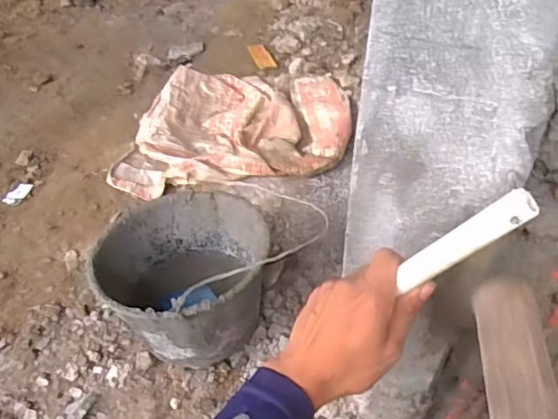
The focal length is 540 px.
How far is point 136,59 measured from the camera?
1.437 m

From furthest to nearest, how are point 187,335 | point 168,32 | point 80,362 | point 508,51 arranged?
point 168,32, point 80,362, point 187,335, point 508,51

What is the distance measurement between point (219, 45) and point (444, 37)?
1.208 m

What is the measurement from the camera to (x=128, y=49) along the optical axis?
4.842ft

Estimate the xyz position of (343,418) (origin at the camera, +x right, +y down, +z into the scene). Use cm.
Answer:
(9.5, 30.8, 80.1)

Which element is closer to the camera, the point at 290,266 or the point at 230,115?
the point at 290,266

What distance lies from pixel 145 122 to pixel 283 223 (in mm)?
355

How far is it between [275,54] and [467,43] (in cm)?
111.5

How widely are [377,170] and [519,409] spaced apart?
0.219 metres

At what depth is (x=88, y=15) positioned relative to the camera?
1.605m

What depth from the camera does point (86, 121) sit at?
1253 millimetres

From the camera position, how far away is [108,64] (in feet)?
4.639

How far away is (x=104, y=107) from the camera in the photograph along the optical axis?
1.289 m

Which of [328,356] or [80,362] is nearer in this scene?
[328,356]

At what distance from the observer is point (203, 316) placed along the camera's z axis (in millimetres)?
718

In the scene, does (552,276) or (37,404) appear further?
(37,404)

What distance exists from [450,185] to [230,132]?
798 millimetres

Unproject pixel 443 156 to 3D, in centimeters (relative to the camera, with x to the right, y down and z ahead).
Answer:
(12.0, -3.9, 39.9)

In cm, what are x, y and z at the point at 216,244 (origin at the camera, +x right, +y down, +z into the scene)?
(-10.5, 5.8, 90.8)

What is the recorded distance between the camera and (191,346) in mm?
765

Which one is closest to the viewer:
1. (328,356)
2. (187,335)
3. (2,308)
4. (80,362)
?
(328,356)

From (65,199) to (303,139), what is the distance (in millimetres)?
501

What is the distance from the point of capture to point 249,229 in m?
0.856
